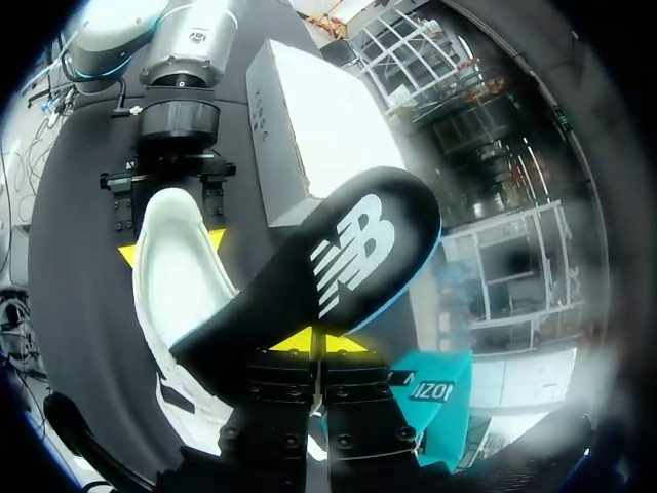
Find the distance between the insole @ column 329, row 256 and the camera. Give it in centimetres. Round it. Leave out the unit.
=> 10
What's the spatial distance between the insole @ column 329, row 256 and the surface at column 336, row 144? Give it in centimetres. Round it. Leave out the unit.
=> 24
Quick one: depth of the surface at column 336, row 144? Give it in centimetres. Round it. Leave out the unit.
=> 29
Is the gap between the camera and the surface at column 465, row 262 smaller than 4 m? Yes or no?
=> Yes.
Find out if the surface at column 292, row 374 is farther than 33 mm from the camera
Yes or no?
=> Yes.
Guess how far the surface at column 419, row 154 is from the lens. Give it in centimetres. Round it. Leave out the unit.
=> 303
